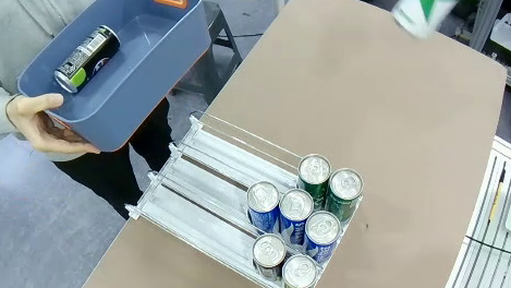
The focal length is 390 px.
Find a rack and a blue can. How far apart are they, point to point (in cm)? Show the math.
Rack: at (195, 196), depth ≈ 75.8 cm
Blue can: at (263, 194), depth ≈ 59.2 cm
Difference in the image plane ≈ 11.0 cm
Depth difference = 75.8 - 59.2 = 16.6 cm
Distance = √(difference in the image plane² + depth difference²) = √(11.0² + 16.6²) = 19.9 cm
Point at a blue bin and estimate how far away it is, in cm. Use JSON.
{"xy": [159, 22], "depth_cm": 65.2}
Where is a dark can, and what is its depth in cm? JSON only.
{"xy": [96, 50], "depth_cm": 58.2}
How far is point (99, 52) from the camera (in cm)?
58.8
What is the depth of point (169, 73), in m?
0.576
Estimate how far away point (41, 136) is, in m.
0.531
